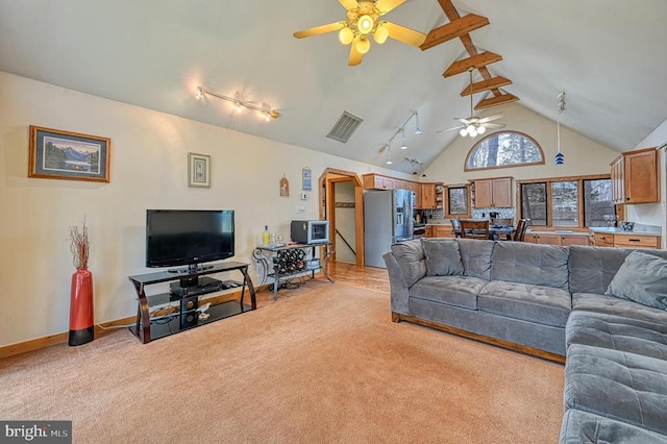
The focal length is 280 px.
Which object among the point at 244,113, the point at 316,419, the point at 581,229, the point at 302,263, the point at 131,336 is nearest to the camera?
the point at 316,419

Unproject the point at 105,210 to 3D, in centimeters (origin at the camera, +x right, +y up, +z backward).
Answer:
(-249, 13, -306)

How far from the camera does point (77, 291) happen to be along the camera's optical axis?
106 inches

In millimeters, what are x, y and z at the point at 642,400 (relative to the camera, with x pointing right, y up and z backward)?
(1245, -720, -1129)

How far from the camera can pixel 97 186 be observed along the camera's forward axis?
119 inches

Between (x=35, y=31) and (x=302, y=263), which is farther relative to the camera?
(x=302, y=263)

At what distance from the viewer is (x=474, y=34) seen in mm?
4273

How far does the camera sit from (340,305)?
380 cm

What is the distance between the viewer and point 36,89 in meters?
2.70

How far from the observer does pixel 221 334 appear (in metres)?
2.97

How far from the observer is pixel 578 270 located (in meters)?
2.74

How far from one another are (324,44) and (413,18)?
52.7 inches

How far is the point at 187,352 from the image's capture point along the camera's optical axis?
2570 millimetres

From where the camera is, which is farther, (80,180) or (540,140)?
(540,140)

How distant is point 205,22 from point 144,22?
54cm

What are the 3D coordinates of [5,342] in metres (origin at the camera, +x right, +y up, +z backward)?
(-2.96, -1.09, -2.53)

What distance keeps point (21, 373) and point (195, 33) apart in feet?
11.1

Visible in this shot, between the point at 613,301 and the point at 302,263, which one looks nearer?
the point at 613,301

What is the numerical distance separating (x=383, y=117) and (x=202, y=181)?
141 inches

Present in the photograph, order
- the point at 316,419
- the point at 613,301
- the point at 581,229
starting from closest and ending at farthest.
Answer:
the point at 316,419 → the point at 613,301 → the point at 581,229

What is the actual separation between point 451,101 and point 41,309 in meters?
7.47

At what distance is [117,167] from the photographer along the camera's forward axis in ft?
10.3

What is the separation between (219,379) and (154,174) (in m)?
2.55
